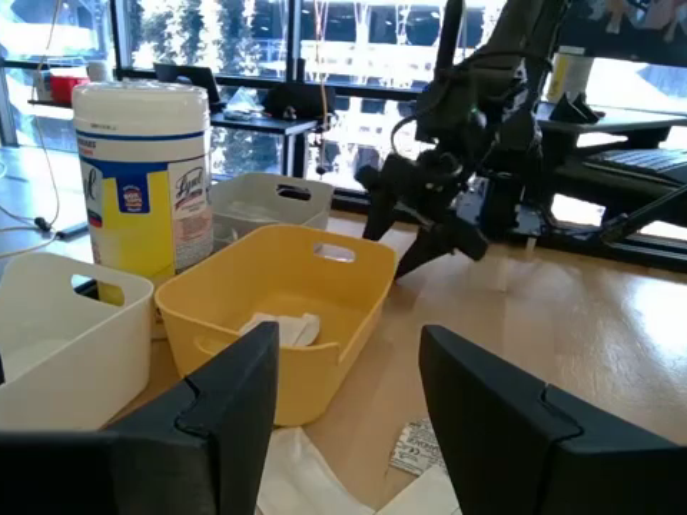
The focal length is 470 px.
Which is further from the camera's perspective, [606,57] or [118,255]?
[606,57]

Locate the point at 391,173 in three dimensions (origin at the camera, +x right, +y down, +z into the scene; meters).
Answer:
(0.052, -0.093, 0.519)

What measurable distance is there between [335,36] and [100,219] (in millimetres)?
3317

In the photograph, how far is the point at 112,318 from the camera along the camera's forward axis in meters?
0.281

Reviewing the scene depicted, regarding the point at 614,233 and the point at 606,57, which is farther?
the point at 606,57

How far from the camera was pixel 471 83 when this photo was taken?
0.485 m

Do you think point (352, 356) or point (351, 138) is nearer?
point (352, 356)

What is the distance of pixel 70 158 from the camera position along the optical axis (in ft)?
13.038

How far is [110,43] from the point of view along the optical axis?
12.184ft

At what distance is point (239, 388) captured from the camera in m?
0.070

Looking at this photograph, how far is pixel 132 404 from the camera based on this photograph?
0.329 meters

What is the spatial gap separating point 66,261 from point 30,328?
0.068 m

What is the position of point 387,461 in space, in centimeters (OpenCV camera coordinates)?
(2.8, 13.6, 31.0)

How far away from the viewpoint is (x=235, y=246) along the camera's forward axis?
415mm

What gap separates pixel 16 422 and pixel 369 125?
331.0cm

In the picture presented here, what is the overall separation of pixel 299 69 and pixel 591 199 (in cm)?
289.5

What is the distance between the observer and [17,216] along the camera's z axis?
2.784 m

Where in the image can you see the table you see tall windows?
(317, 35)
